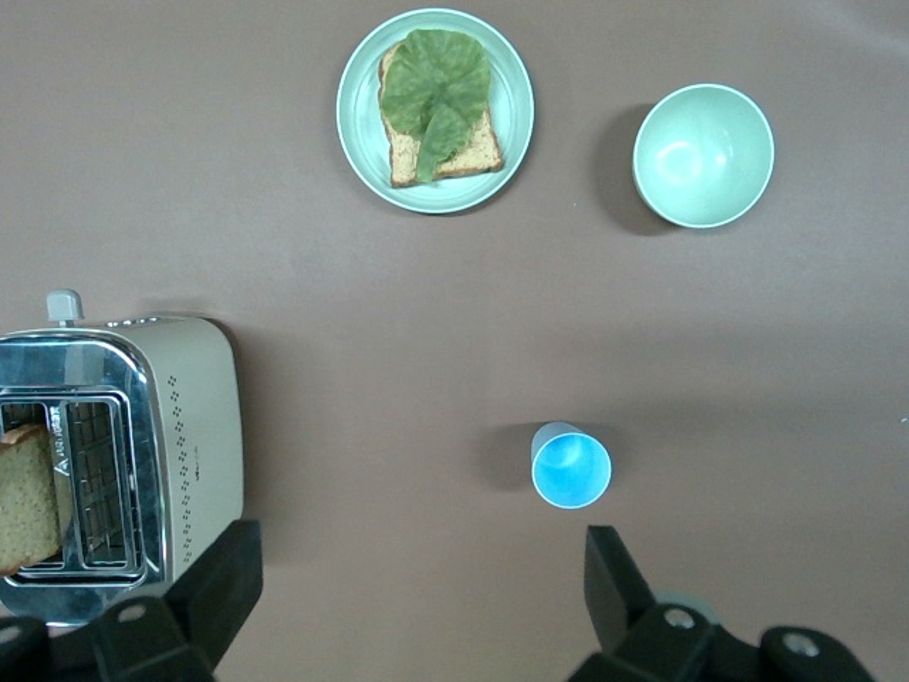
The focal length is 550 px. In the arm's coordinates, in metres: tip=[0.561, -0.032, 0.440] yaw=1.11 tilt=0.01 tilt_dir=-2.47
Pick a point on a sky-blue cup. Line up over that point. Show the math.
Sky-blue cup: at (573, 466)
Going straight down, the gripper lands at: (454, 370)
Offset right in the picture ~ 0.126 m
Offset up in the picture ~ -0.103 m
Picture right, in the arm's axes = (cos(yaw), sin(yaw)) = (cos(1.11), sin(1.11)) = (0.445, 0.896)
Picture up, in the arm's axes = (-sin(yaw), cos(yaw)) = (-0.896, 0.445)
Move = offset right * picture right + offset up * picture up = 0.126 * (0.445, 0.896) + (-0.103) * (-0.896, 0.445) = (0.148, 0.067) m
Goal = tip + move = (0.561, -0.032) + (0.148, 0.067) = (0.709, 0.035) m
Distance to move = sqrt(0.148**2 + 0.067**2) = 0.162 m
Already lined up (within 0.02 m)? 0.162 >= 0.02, so no
